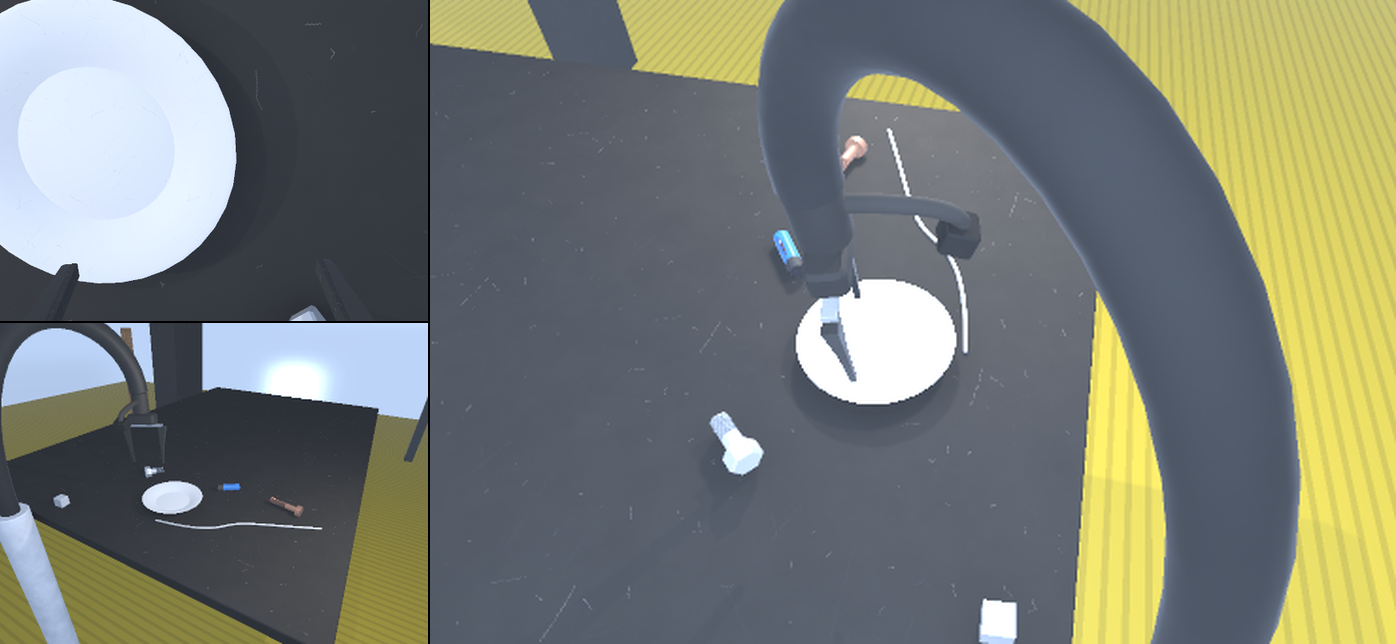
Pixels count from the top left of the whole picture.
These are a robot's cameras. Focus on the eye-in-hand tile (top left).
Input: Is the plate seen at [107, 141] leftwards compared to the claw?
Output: Yes.
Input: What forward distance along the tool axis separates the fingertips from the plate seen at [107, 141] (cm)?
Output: Approx. 12 centimetres.
